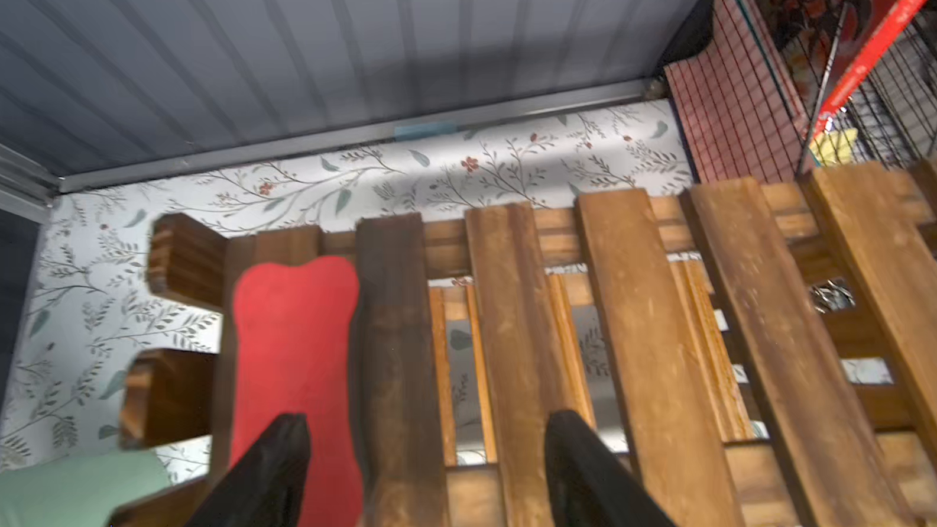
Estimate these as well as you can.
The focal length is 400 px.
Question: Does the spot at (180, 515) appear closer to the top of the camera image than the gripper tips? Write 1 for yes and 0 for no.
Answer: 0.

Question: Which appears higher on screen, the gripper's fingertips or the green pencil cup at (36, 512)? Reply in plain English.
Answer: The gripper's fingertips are higher in the picture.

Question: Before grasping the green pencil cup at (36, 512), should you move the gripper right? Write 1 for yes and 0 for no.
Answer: 0

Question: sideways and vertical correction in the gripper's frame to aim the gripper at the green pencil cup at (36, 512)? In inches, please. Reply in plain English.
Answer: To center the green pencil cup at (36, 512) on the tool axis, the gripper moves 9.6 inches left and 7.4 inches down.

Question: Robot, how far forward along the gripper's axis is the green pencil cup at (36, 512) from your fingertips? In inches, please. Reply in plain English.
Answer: Projected onto the approach axis, the distance from the fingertips to the green pencil cup at (36, 512) comes to 3.2 inches.

